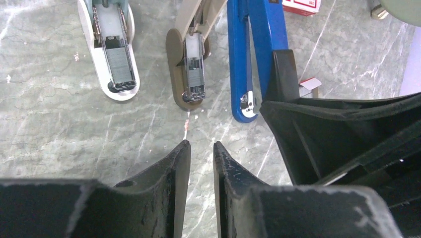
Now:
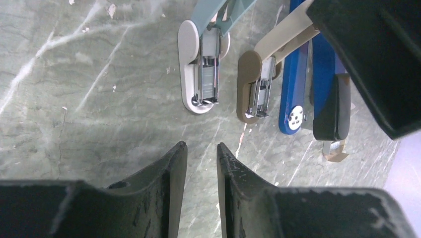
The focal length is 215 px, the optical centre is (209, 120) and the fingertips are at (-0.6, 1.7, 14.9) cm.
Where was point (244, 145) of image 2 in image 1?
[191, 133]
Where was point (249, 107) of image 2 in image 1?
[184, 91]
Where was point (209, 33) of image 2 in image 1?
[107, 10]
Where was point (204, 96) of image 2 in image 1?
[117, 81]
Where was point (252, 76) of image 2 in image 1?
[177, 55]
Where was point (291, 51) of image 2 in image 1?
[212, 23]
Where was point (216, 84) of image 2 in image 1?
[131, 66]
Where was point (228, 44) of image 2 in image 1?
[131, 20]
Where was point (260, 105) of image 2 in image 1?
[196, 87]
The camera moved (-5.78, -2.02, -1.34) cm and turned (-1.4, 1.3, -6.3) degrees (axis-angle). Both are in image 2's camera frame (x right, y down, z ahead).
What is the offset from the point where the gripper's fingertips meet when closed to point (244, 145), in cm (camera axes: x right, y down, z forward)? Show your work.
Same point in image 1: (191, 133)
Lens distortion: small
Without the rotation = (191, 133) rotated by (1.4, -1.3, 6.3) degrees = (185, 125)
Disparity in x = 185 - 244 = -59 px
Pixels from centre = 185 - 209 = -24 px
Depth = (focal length · move right - pixels from centre · move ahead) / disparity = (215 · (-5.78) - (-24) · (-1.34)) / (-59) = (-1242.7 - 32.16) / (-59) = -1274.86 / (-59) = 21.6 cm
Right of the camera = (x - centre x) · depth / focal length = (244 - 209) · 21.6 / 215 = 3.5 cm
Down from the camera = (y - centre y) · depth / focal length = (145 - 120) · 21.6 / 215 = 2.5 cm
From the fingertips = (right, down, depth) - fingertips = (3.5, 2.5, 21.6) - (-0.6, 1.7, 14.9) = (4.1, 0.8, 6.7) cm
Is that point where the fingertips would close? no
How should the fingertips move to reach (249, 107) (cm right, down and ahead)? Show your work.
Same point in image 1: (184, 91)
Lens distortion: small
Without the rotation = (184, 91) rotated by (1.4, -1.3, 6.3) degrees = (183, 83)
Disparity in x = 183 - 249 = -66 px
Pixels from centre = 183 - 209 = -26 px
Depth = (focal length · move right - pixels from centre · move ahead) / disparity = (215 · (-5.78) - (-26) · (-1.34)) / (-66) = (-1242.7 - 34.84) / (-66) = -1277.54 / (-66) = 19.4 cm
Right of the camera = (x - centre x) · depth / focal length = (249 - 209) · 19.4 / 215 = 3.6 cm
Down from the camera = (y - centre y) · depth / focal length = (107 - 120) · 19.4 / 215 = -1.2 cm
From the fingertips = (right, down, depth) - fingertips = (3.6, -1.2, 19.4) - (-0.6, 1.7, 14.9) = (4.2, -2.9, 4.5) cm
Is that point where the fingertips would close? no
